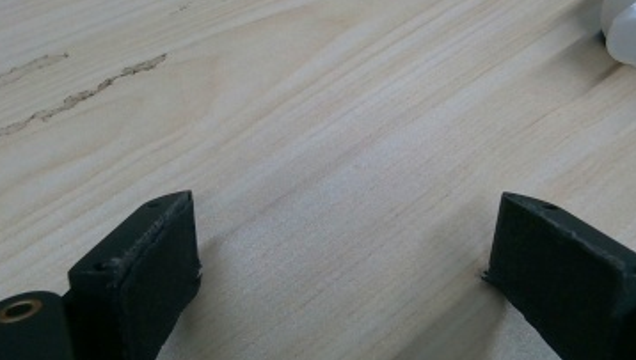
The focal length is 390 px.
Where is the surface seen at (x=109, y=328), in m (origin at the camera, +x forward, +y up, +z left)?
(0.059, -0.023, 0.033)

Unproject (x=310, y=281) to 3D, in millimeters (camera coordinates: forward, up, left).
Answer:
(102, -27, 2)

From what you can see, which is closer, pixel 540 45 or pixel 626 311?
pixel 626 311

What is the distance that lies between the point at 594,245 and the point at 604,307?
10 millimetres

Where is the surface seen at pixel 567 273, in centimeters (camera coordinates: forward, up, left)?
(7.0, -1.7, -4.5)

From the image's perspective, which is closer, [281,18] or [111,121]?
[111,121]

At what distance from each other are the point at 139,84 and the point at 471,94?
11.6 cm

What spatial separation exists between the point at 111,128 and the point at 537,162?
0.450 ft

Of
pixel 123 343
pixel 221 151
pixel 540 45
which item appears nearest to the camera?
pixel 123 343

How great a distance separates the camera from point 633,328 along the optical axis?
0.202 feet

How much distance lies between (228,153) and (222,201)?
17 millimetres

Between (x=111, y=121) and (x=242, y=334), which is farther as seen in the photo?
(x=111, y=121)

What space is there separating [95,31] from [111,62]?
0.79 inches

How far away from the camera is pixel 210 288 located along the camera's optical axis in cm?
10.1

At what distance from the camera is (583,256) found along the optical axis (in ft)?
0.219

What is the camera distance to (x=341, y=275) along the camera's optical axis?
103mm

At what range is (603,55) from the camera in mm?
146

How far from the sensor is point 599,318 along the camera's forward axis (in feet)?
0.210

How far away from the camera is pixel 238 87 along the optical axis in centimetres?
13.5

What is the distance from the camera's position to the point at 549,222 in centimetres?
7.4

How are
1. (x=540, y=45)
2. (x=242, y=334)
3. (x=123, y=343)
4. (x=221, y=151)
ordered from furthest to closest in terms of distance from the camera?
(x=540, y=45), (x=221, y=151), (x=242, y=334), (x=123, y=343)

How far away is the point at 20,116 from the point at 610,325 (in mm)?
167

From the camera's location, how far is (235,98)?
0.132 meters
